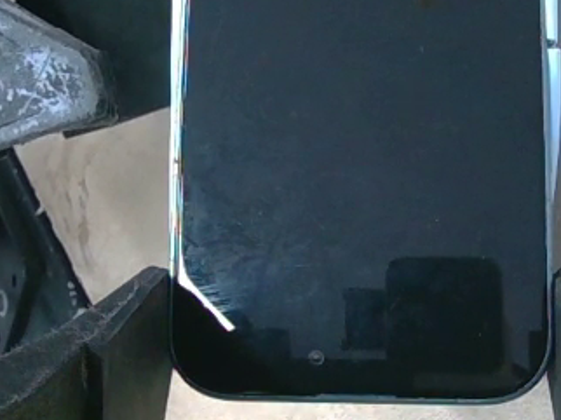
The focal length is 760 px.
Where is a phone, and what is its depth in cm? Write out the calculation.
Position in the image: (363, 2)
Opposite edges: (173, 84), (546, 88)
Size in the image = √((546 - 173)² + (88 - 84)²) = 373 px
Physical size ≈ 7.1 cm
Distance from the camera = focal length · physical size / size in the image = 760 · 7.1 / 373 = 14.5 cm
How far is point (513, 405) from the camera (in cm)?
17.2
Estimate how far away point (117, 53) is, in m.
0.214
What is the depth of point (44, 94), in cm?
14.6
